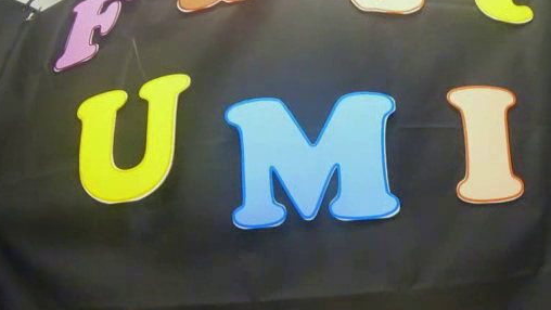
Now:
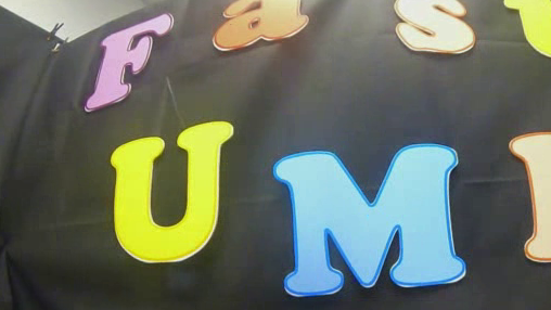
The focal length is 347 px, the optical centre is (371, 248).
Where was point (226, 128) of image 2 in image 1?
[184, 79]
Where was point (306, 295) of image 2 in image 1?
[252, 227]
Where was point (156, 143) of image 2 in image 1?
[120, 95]
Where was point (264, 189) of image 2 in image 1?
[216, 132]
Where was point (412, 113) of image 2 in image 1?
[357, 65]
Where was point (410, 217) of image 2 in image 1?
[348, 156]
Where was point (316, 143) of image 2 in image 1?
[265, 91]
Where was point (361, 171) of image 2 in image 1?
[305, 116]
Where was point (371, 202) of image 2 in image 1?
[313, 142]
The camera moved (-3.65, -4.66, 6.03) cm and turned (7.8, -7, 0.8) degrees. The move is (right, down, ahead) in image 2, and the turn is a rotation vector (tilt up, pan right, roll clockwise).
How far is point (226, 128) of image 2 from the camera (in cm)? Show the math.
In image 1: (184, 79)
Lens distortion: too large to triangulate
Depth ≈ 61.9 cm
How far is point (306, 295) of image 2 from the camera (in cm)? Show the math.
In image 1: (252, 227)
Lens distortion: too large to triangulate
Depth ≈ 62.6 cm
